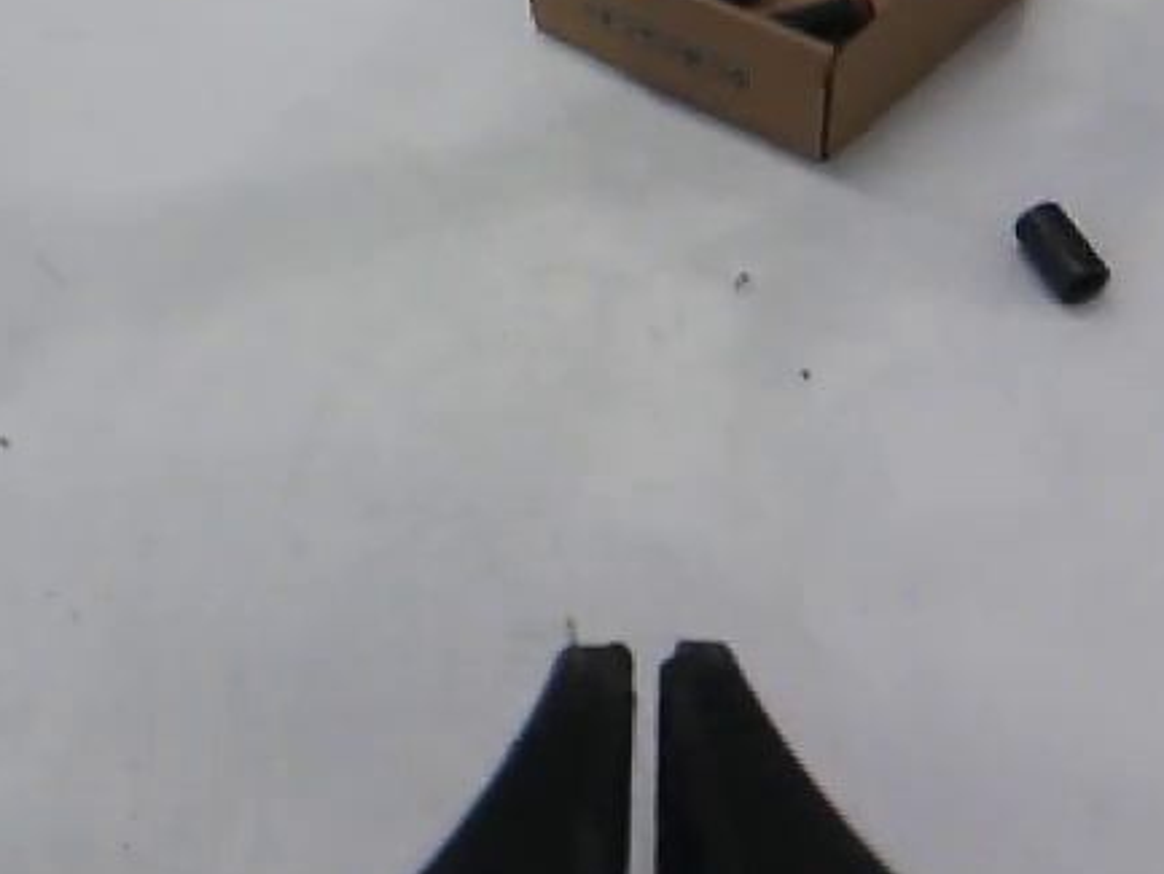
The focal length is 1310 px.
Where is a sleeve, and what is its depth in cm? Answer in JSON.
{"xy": [1060, 254], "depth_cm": 43.0}
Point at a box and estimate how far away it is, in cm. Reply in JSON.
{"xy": [686, 36], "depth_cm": 48.7}
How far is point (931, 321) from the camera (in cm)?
43.2
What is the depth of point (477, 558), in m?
0.38
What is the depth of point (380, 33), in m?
0.56
